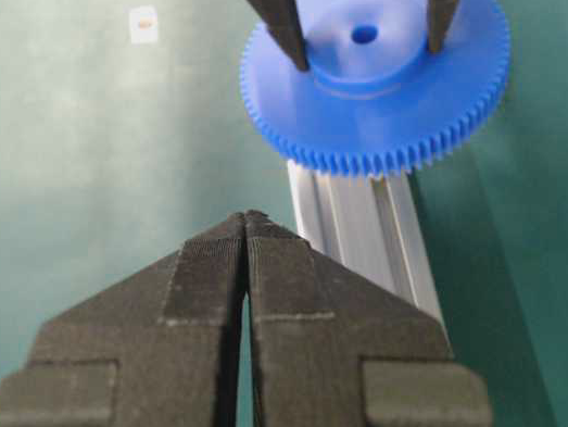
At what distance from the camera does the point at (x=130, y=13) appear?
=> 18.8 in from the camera.
At what distance from the camera does the point at (x=538, y=185) appear?
=> 15.4 in from the camera.
At what distance from the camera does the point at (x=377, y=303) appear?
=> 4.0 in from the camera.
At what distance from the camera does the point at (x=487, y=299) appear?
=> 14.2 in from the camera.
